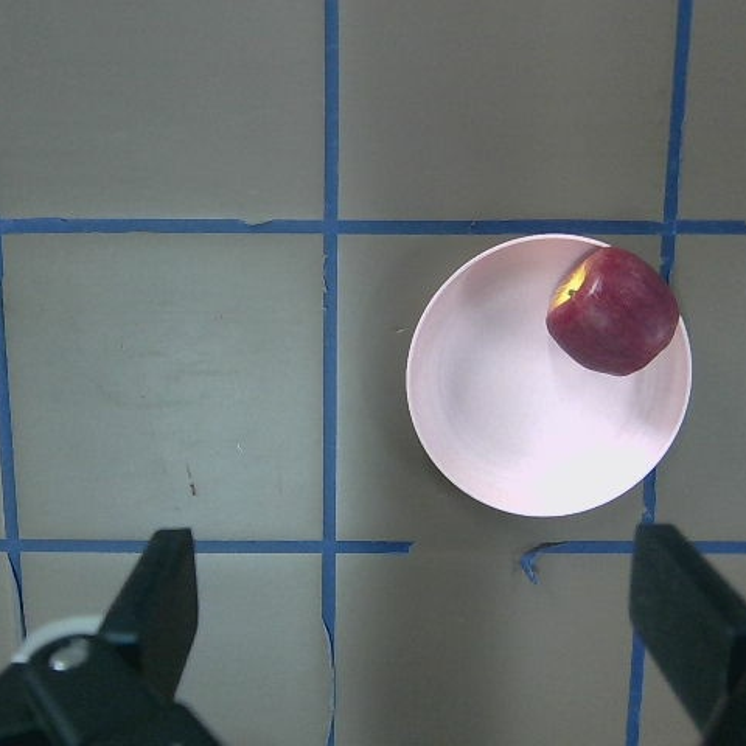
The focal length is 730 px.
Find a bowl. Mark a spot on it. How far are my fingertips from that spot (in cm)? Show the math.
Where the fingertips would meet: pixel (411, 546), depth: about 15.9 cm
Bowl: pixel (538, 434), depth: about 52.9 cm
Forward = object depth - fingertip depth = 52.9 - 15.9 = 37.0 cm
Right of the fingertips: about 11.9 cm
Down from the fingertips: about 0.8 cm
Straight-line distance = sqrt(forward^2 + right^2 + down^2) = sqrt(37.0^2 + 11.9^2 + 0.8^2) = 38.9 cm
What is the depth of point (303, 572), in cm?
55.0
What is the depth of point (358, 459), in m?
0.537
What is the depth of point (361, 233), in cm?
51.3
